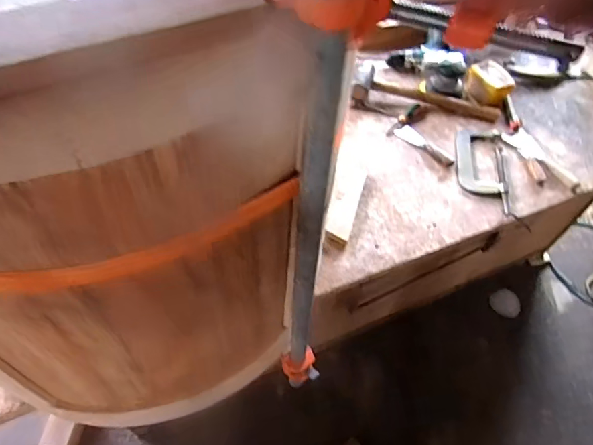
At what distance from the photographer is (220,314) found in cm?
47.8

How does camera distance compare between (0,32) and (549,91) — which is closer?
(0,32)

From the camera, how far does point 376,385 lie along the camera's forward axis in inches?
55.31

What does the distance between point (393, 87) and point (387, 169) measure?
11.69 inches

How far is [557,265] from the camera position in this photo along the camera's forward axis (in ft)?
6.062

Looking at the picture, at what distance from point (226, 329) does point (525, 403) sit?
4.637 ft

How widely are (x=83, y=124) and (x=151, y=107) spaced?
3.6 centimetres

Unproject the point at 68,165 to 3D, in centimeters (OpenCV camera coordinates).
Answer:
(-12.6, -3.1, 24.5)

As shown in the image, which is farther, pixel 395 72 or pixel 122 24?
pixel 395 72

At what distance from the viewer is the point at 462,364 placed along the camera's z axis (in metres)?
1.527

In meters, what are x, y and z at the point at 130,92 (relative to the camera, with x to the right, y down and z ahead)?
(-0.089, -0.069, 0.240)

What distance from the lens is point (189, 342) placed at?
486 mm

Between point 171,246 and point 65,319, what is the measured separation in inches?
4.82

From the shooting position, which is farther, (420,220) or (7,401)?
(420,220)

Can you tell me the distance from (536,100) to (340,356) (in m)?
0.895

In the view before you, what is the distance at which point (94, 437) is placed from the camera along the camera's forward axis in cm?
131.7

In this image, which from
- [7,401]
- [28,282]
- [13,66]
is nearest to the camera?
[13,66]

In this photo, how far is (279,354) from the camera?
0.737 metres

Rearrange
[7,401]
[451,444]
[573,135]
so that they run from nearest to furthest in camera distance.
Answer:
[7,401] → [573,135] → [451,444]

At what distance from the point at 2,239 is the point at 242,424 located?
1172 mm

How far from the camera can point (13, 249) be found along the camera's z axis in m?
0.295

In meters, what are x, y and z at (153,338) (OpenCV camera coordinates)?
(-0.149, 0.121, 0.450)

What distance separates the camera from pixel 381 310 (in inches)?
56.37
